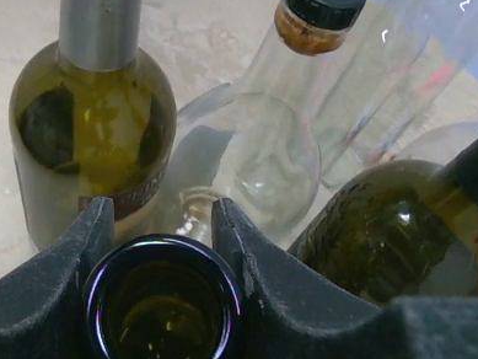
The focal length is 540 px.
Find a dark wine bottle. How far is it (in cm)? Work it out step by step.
Position in the image: (161, 289)
Endpoints: (85, 337), (241, 337)
Size in pixels = 241 - 85 = 156 px
Actual size ≈ 2.8 cm
Distance = focal length * actual size / size in pixels = 540 * 2.8 / 156 = 9.7 cm
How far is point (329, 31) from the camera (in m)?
0.198
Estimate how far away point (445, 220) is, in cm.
18.9
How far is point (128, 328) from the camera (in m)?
0.107
